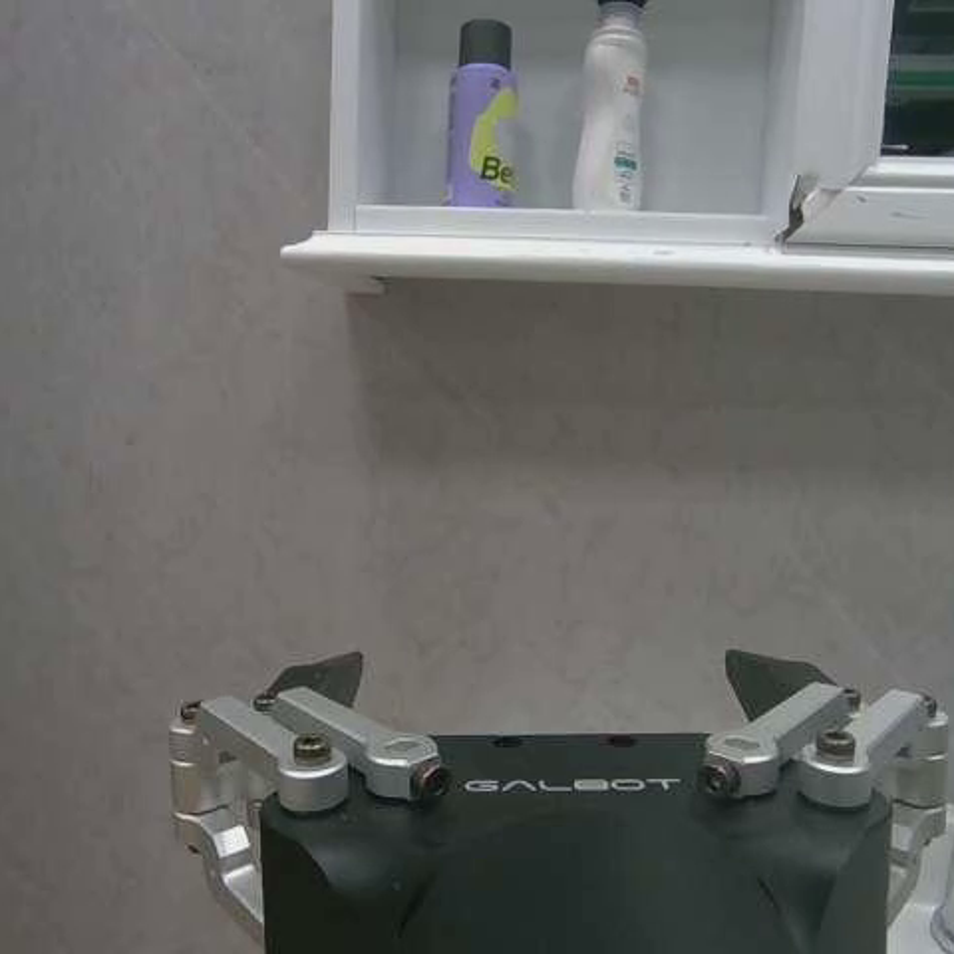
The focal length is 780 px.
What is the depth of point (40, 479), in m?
0.64
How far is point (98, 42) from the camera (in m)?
0.59
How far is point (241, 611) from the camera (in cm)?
63.3
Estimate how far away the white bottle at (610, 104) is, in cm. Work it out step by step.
Actual size ~ 3.6 cm
Endpoints: (586, 104), (641, 106)
Size in pixels = sqrt((641 - 586)**2 + (106 - 104)**2) = 55 px
Distance = focal length * actual size / size in pixels = 780 * 3.6 / 55 = 51.1 cm
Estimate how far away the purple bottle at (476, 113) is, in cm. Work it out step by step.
Actual size ~ 4.4 cm
Endpoints: (452, 112), (517, 115)
Size in pixels = sqrt((517 - 452)**2 + (115 - 112)**2) = 65 px
Distance = focal length * actual size / size in pixels = 780 * 4.4 / 65 = 52.8 cm
